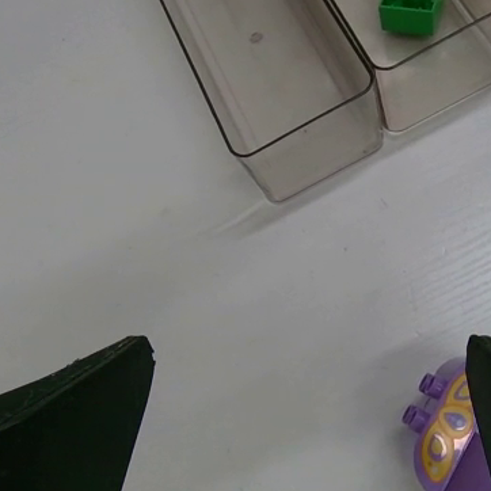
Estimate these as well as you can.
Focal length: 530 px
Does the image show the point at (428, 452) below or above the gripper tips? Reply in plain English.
In the image, the point at (428, 452) is below the gripper tips.
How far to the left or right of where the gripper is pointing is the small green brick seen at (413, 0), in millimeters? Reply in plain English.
The side offset from the fingertips to the small green brick seen at (413, 0) works out to 56 mm right.
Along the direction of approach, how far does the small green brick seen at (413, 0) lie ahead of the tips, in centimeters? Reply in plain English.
Moving straight along its axis, the tool tip reaches the level of the small green brick seen at (413, 0) after 23.0 cm.
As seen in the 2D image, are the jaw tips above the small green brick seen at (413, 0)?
No.
